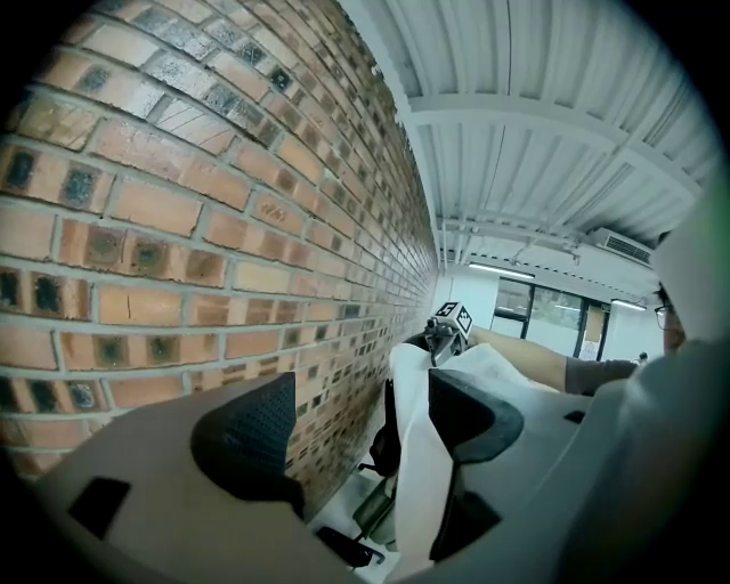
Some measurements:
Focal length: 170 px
What's the camera's distance to the point at 329,292?
(A) 21.8cm (B) 45.8cm (C) 96.4cm (D) 10.4cm
B
Which of the point at 218,209 or the point at 388,187 is the shorter distance from the camera?
(A) the point at 388,187 (B) the point at 218,209
B
Estimate the distance from the camera to the point at 266,350.
(A) 31.2cm (B) 7.0cm (C) 14.7cm (D) 3.3cm
A
How much distance separates the camera from the point at 357,260?
(A) 55.3cm (B) 28.5cm
A
Distance of the point at 519,303 from the lens?
(A) 54.5cm (B) 308.2cm (C) 97.1cm (D) 173.0cm
B
Tell me how far into the scene the point at 376,169 sits, measured from the camera.
(A) 53.0cm (B) 213.4cm (C) 106.4cm
A
The point at 357,260 from the point at 218,209, distance?
(A) 67.1cm (B) 25.0cm (C) 40.9cm
C
